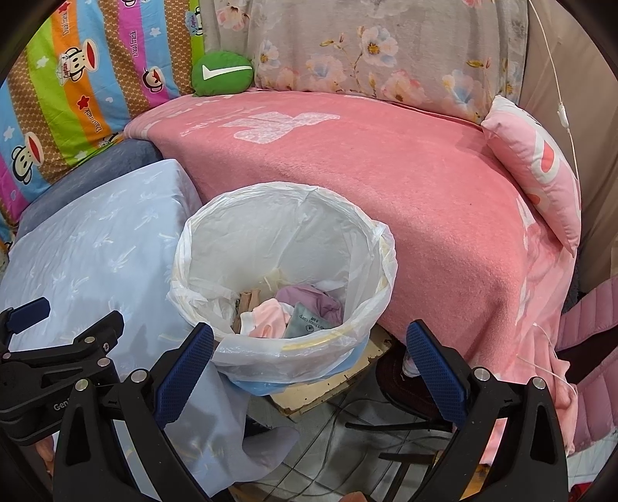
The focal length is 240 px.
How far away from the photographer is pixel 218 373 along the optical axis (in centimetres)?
18.3

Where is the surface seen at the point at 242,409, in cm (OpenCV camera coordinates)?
(-6.5, 14.3, 19.1)

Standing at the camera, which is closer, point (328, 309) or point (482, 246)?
point (482, 246)

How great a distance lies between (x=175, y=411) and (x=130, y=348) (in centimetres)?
17.2

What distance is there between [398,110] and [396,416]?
3.562ft

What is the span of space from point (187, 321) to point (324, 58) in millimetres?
1046

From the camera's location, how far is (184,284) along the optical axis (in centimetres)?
21.6

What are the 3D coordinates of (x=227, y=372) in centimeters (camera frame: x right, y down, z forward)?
(-7.4, 10.1, 18.8)

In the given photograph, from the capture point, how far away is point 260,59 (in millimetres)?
854

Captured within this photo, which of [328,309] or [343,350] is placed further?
[328,309]

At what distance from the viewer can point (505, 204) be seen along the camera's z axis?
11.49 inches

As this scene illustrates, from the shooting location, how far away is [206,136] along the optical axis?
1.482 ft

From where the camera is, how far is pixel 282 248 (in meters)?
0.400

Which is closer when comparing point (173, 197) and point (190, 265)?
point (190, 265)

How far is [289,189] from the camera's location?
33.0 cm

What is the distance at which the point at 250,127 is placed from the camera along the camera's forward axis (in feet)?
1.509

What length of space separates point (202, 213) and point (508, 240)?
0.407m

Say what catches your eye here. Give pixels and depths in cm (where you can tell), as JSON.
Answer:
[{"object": "white plastic bag", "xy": [284, 216], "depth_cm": 35.8}, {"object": "green round cushion", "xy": [222, 74], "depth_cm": 89.9}, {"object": "striped cartoon-monkey quilt", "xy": [77, 85]}, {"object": "board", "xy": [328, 390], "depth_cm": 38.6}, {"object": "pink blanket", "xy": [406, 185], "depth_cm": 30.3}, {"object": "small pink pillow", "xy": [537, 165]}]
